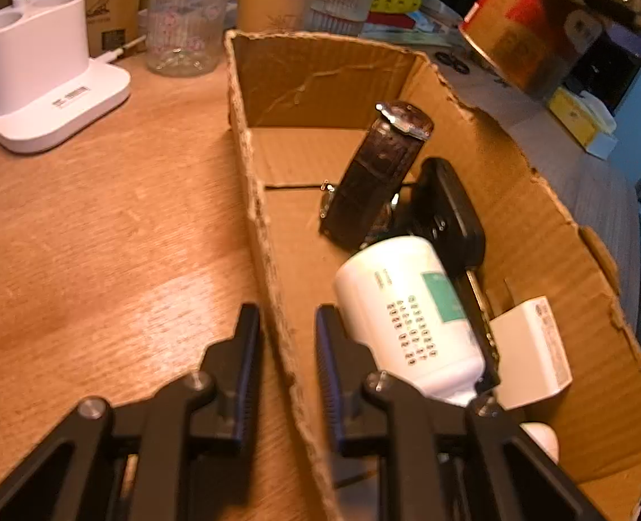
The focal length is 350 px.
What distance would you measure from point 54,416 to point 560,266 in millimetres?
211

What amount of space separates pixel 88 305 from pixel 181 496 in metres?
0.099

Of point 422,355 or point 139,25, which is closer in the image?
point 422,355

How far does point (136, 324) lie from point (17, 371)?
5.6 centimetres

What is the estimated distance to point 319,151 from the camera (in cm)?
20.3

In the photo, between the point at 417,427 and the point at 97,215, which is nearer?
the point at 417,427

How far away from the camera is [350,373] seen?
87 millimetres

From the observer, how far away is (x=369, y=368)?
0.089 meters

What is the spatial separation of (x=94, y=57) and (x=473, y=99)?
0.414m

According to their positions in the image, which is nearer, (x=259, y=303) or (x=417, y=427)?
(x=417, y=427)

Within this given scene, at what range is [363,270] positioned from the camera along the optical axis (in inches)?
4.72

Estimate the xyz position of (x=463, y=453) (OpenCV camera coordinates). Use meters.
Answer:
(0.035, 0.047, 0.069)

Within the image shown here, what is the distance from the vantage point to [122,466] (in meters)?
0.060

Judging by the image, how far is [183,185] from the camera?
0.539ft

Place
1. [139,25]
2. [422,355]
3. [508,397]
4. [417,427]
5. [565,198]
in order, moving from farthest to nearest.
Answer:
1. [565,198]
2. [139,25]
3. [508,397]
4. [422,355]
5. [417,427]

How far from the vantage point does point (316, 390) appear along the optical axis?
12.6 centimetres

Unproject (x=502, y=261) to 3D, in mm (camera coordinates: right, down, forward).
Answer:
(92, 2, 158)

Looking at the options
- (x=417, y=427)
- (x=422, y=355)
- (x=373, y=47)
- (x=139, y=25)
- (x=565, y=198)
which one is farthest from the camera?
(x=565, y=198)

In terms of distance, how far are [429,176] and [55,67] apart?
24.4 centimetres

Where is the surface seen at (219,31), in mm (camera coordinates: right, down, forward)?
(-73, -173, 213)

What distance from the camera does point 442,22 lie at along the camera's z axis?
479 mm

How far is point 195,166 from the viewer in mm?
174

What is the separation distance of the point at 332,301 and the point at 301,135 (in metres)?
0.114
